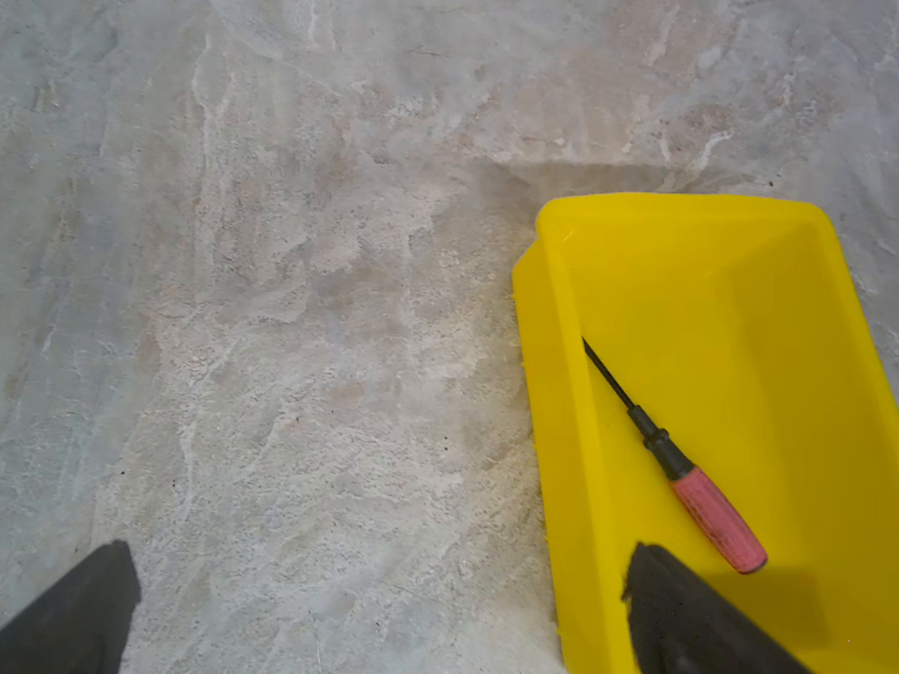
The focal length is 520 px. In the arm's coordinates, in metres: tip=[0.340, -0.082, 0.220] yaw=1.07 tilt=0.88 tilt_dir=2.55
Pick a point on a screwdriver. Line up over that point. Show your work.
Screwdriver: pixel (705, 500)
Where the gripper would land: (333, 529)
Offset right in the image ~ 0.213 m
Offset up in the image ~ 0.013 m
Image right, in the arm's axes = (cos(yaw), sin(yaw)) = (cos(1.07), sin(1.07)) = (0.480, 0.877)
Image up, in the arm's axes = (-sin(yaw), cos(yaw)) = (-0.877, 0.480)
Move = offset right * image right + offset up * image up = 0.213 * (0.480, 0.877) + 0.013 * (-0.877, 0.480) = (0.091, 0.193) m
Target = tip + move = (0.340, -0.082) + (0.091, 0.193) = (0.431, 0.111) m
Length of the move = sqrt(0.091**2 + 0.193**2) = 0.213 m
Lined up to begin with (within 0.02 m)? 0.213 >= 0.02, so no
